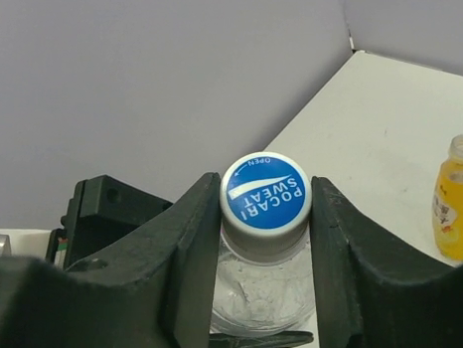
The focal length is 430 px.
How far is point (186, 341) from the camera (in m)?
0.086
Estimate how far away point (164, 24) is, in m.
0.633
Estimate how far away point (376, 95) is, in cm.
87.3
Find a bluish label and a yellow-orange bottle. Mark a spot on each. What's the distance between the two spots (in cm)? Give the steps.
Bluish label: at (265, 188), depth ≈ 13.4 cm
Yellow-orange bottle: at (461, 208), depth ≈ 51.3 cm
Offset in the image plane ≈ 24.0 cm
Depth offset = 51.3 - 13.4 = 37.9 cm
Straight-line distance = √(offset in the image plane² + depth offset²) = √(24.0² + 37.9²) = 44.9 cm
